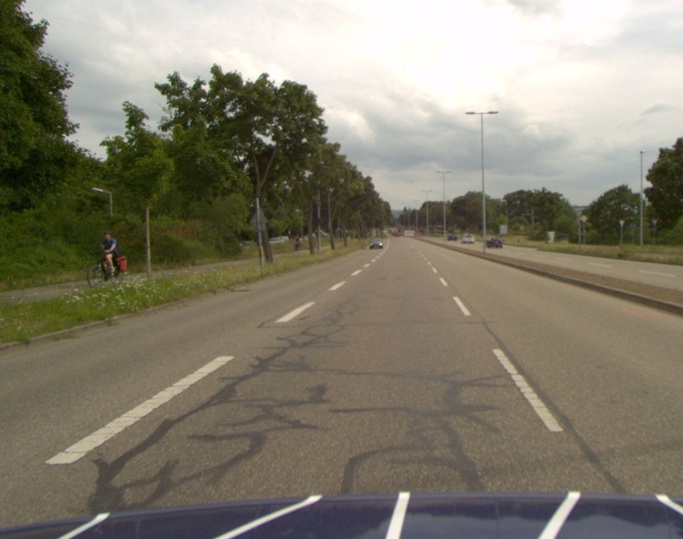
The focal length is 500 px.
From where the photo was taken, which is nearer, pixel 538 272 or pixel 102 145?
pixel 102 145

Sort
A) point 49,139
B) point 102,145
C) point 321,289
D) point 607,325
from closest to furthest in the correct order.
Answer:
point 607,325 → point 102,145 → point 321,289 → point 49,139

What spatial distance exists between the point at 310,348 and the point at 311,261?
22.9m

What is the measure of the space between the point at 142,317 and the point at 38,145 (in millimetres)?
9732

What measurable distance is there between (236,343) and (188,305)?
5.66 m

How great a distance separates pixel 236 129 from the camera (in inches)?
951

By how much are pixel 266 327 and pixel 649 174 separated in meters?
49.8

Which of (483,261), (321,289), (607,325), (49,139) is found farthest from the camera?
(483,261)

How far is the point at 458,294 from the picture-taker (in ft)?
46.5

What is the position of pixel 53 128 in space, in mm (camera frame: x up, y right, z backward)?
(5238, -10349, -19769)

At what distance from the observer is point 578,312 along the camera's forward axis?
9979mm

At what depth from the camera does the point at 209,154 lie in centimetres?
2266

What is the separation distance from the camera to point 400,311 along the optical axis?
11.3m

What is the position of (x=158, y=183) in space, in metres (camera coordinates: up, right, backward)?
(2.36, -4.79, -14.23)

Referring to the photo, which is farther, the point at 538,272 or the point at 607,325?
the point at 538,272

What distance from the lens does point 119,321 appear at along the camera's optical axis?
11.5 m

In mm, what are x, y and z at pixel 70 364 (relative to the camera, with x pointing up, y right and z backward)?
(-1394, -3963, -8219)

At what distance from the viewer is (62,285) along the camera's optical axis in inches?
759

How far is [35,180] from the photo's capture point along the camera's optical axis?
62.7 feet

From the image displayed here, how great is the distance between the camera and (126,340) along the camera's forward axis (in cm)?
992

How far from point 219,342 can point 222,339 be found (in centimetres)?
17

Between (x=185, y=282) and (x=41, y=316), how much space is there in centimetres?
630

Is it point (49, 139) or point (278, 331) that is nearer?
point (278, 331)
